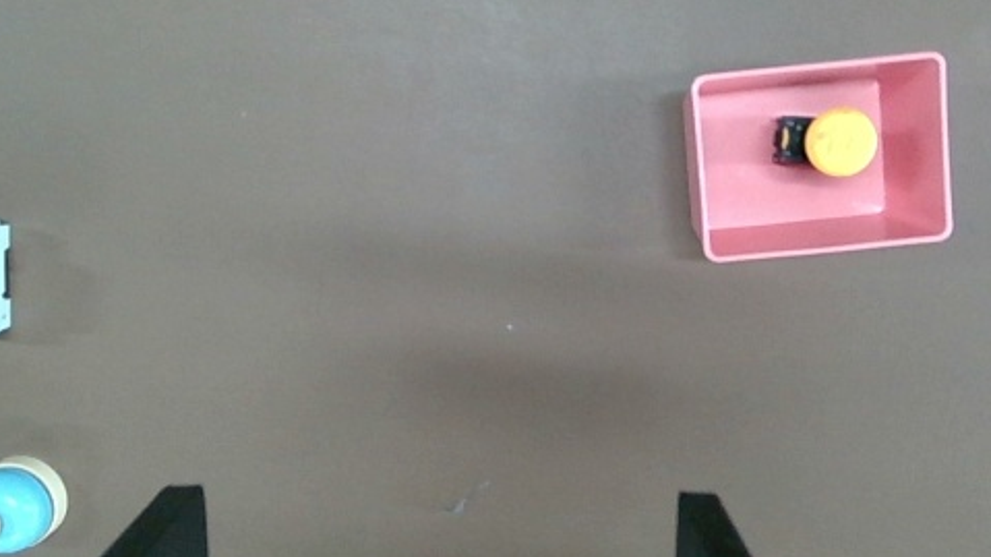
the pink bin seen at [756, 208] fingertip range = 0.415m
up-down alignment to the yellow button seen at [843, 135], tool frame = 0.074m up
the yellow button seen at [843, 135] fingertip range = 0.364m
